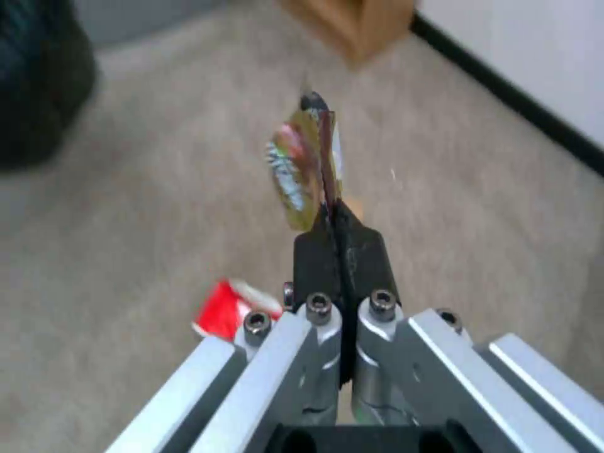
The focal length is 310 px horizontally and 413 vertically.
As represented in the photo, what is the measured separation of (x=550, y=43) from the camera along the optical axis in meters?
0.796

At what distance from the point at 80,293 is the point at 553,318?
2.898ft

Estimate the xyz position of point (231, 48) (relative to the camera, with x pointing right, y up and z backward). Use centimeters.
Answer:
(-19.9, 38.0, -85.7)

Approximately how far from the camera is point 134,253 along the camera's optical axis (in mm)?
541

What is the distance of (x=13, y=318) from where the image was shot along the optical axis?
1.518 feet

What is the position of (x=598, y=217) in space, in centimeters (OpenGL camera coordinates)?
(75.8, 2.1, -78.0)

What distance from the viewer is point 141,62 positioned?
769 millimetres

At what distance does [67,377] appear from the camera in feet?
1.440

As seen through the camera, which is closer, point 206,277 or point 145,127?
point 206,277

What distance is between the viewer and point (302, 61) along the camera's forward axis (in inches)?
34.82

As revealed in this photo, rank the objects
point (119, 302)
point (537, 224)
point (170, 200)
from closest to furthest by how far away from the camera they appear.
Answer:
1. point (119, 302)
2. point (170, 200)
3. point (537, 224)

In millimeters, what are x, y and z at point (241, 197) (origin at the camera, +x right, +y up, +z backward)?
(-126, 48, -633)

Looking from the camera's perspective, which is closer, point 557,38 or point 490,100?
point 557,38

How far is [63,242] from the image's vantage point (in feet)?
1.728

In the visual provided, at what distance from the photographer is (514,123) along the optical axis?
35.90 inches

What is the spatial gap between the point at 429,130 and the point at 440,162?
0.303 feet

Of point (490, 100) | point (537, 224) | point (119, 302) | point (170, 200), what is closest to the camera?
point (119, 302)

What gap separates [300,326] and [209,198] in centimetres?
57.2

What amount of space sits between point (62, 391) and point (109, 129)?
40.8 centimetres

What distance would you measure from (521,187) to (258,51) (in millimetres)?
756

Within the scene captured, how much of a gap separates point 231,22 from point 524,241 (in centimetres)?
89.8

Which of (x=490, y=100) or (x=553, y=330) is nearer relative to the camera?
(x=553, y=330)

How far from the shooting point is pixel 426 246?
2.139 feet
